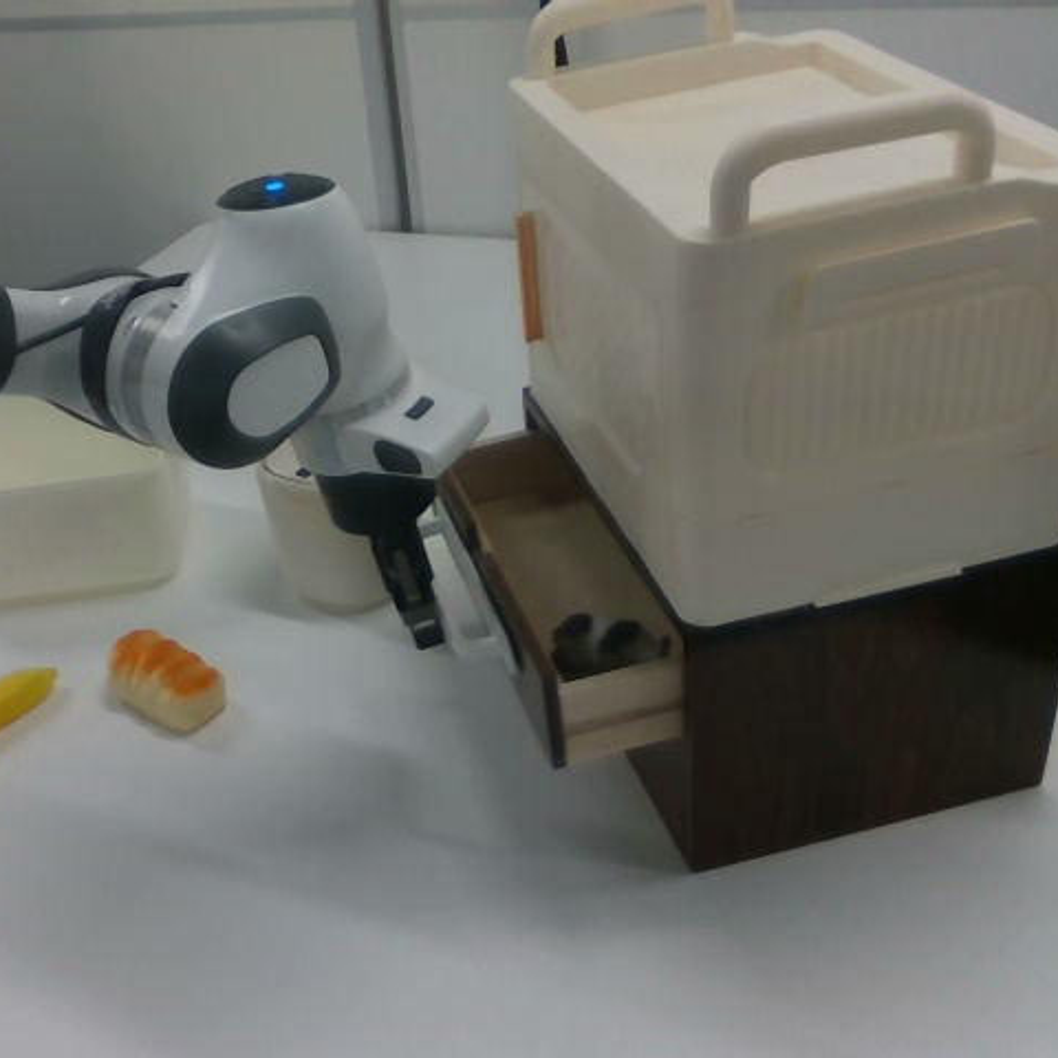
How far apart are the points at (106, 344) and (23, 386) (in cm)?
6.0
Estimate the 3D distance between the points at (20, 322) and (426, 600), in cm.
30.7
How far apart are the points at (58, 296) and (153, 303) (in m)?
0.068
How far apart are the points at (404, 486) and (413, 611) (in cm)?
8.7
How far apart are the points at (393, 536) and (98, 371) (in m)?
0.220
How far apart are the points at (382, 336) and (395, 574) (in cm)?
16.6
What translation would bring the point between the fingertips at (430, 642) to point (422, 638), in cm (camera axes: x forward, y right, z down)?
-2.1, -0.7, -0.5
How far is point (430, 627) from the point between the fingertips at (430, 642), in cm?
2.8
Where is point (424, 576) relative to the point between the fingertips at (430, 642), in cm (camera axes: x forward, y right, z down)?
-5.2, -0.7, -5.0
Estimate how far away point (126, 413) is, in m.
0.753
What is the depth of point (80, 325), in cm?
77.6
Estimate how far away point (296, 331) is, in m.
0.731
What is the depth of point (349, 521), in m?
0.863
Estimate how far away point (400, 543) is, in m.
0.867
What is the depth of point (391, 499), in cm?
84.9
